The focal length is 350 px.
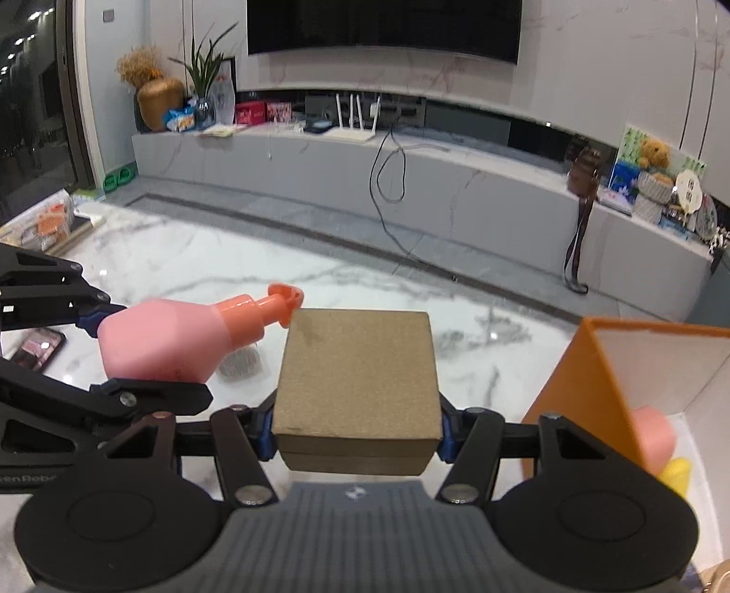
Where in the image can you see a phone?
(35, 347)

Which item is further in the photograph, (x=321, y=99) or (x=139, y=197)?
(x=139, y=197)

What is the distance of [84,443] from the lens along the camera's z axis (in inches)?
3.04

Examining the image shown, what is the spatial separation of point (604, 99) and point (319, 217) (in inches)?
47.85

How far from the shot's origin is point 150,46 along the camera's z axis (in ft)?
5.054

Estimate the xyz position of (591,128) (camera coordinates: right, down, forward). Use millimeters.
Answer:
(831, -622, 982)

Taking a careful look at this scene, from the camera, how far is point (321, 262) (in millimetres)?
404

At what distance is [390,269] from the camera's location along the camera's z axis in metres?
1.109

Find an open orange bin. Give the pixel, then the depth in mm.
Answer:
[645,369], 192 mm

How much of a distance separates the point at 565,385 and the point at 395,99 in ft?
4.563

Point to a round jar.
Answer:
(241, 364)

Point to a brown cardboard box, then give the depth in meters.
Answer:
(358,369), 0.110 meters

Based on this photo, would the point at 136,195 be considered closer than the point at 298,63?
No

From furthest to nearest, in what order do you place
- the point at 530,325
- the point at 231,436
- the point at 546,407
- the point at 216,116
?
1. the point at 216,116
2. the point at 530,325
3. the point at 546,407
4. the point at 231,436

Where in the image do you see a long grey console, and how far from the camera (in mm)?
[410,181], 1197 mm

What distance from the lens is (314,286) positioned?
1.211 ft

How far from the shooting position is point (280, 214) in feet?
4.578

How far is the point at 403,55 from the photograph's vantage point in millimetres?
1154

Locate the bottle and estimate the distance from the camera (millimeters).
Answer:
[166, 341], 124 millimeters

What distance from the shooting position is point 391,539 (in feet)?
0.142

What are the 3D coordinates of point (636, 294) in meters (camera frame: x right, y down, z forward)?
(0.971, -0.017, 0.978)

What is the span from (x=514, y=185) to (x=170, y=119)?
73.17 inches

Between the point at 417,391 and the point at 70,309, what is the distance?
0.514 ft
